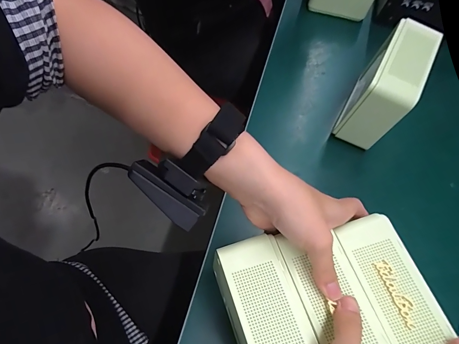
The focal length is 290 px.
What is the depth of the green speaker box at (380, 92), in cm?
40.0
